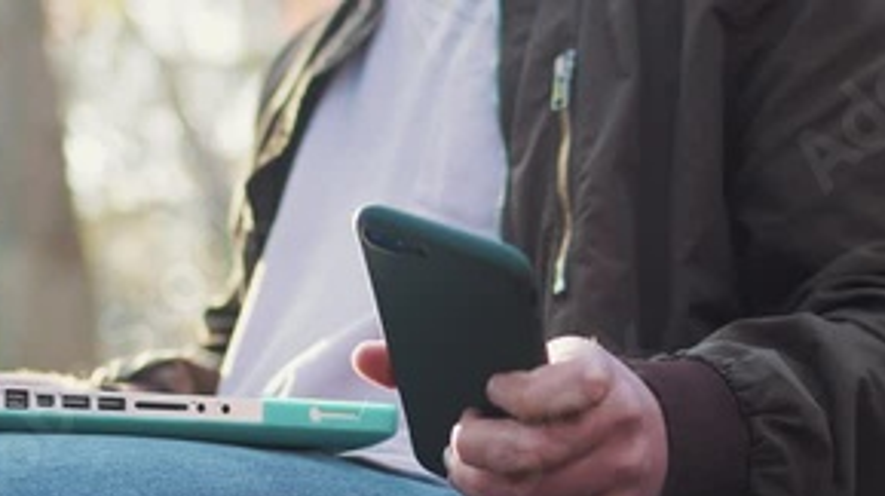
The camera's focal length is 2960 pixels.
Not the length, the width: how wide is the smartphone?
7cm

